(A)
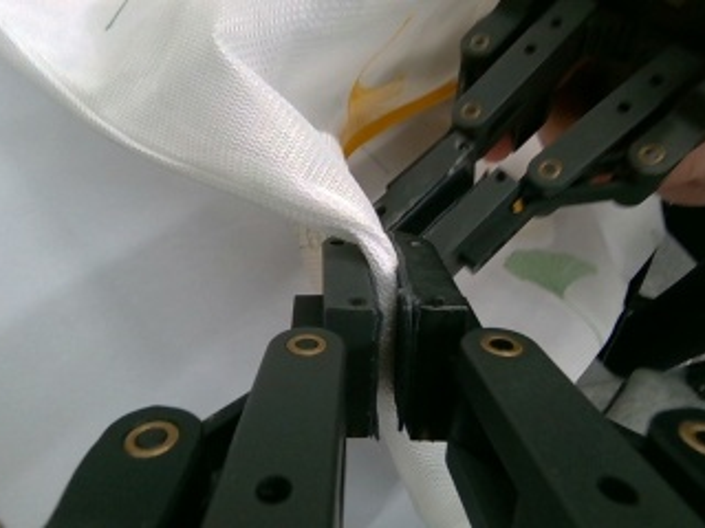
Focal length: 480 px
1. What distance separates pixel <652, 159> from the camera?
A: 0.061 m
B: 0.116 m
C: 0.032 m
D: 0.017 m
B
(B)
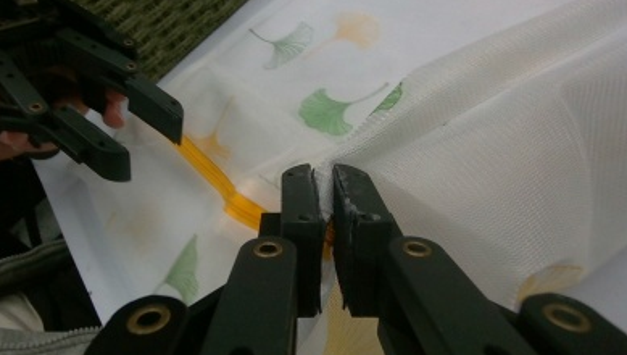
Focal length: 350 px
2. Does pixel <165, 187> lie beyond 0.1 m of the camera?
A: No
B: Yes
B
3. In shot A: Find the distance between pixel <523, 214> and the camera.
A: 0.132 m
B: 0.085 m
A
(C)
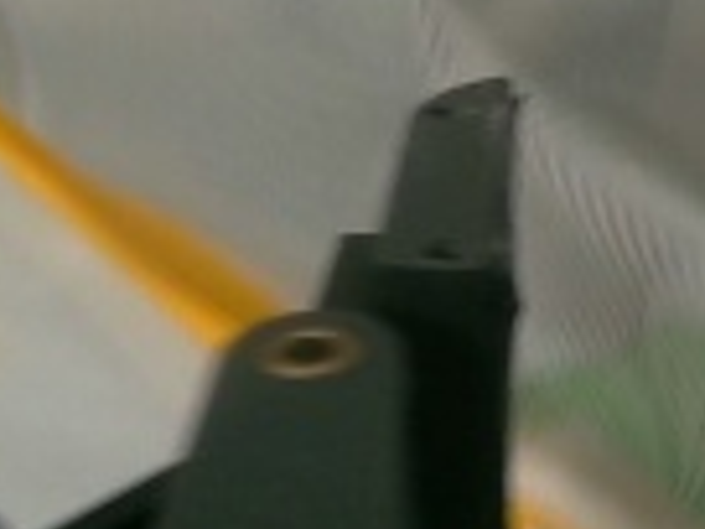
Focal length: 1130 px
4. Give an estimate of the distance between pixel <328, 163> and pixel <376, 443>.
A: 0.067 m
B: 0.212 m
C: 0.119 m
C
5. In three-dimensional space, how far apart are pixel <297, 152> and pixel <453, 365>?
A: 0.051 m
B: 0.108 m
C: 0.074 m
B
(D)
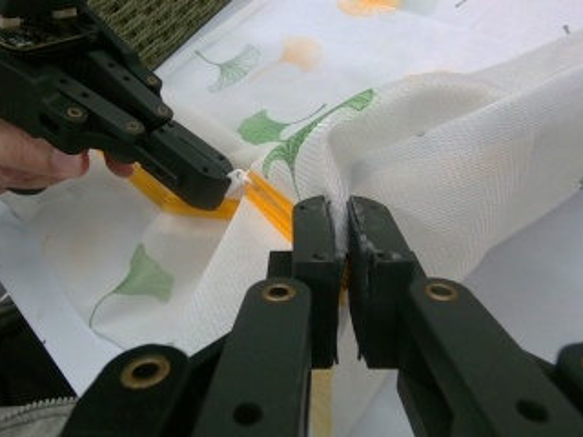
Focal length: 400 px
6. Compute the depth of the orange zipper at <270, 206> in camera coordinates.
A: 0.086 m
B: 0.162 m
B
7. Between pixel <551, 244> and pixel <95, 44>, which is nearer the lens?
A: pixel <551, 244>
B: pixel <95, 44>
A
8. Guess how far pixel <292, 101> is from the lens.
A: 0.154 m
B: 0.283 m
B
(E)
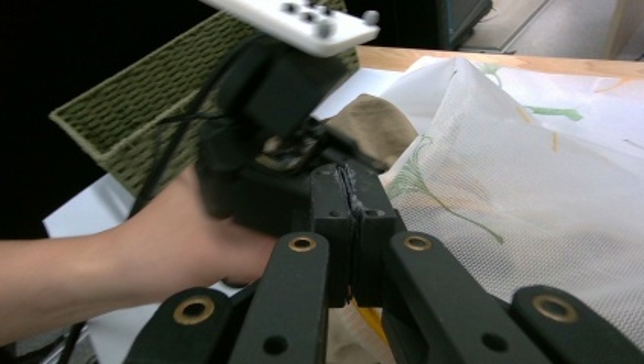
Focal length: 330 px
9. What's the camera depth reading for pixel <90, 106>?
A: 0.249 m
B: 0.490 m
B
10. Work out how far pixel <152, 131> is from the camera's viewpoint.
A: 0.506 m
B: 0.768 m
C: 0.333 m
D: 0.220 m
C
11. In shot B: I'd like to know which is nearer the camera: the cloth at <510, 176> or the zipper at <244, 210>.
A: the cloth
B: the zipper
A
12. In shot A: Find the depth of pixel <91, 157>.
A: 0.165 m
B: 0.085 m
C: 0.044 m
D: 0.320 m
A
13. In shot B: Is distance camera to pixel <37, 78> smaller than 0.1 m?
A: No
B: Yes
A
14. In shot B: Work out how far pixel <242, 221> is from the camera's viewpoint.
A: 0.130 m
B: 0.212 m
B
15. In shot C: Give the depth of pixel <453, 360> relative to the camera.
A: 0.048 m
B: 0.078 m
B
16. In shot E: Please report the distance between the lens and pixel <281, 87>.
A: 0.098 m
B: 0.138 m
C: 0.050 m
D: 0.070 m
B
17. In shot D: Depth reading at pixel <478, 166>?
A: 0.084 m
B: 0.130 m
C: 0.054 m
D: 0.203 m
B
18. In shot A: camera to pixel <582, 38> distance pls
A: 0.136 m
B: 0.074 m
A
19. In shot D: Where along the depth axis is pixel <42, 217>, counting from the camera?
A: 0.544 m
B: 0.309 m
B
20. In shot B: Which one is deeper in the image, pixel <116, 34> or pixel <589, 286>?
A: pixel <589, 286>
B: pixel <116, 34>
B
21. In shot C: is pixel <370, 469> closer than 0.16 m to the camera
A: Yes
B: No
A
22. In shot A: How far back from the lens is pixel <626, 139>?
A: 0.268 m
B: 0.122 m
B
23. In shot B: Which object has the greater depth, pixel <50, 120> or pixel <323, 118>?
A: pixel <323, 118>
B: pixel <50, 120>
A
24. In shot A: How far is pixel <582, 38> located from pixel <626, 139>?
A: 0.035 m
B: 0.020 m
A
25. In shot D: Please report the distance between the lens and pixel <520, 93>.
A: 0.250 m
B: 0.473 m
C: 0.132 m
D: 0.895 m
C
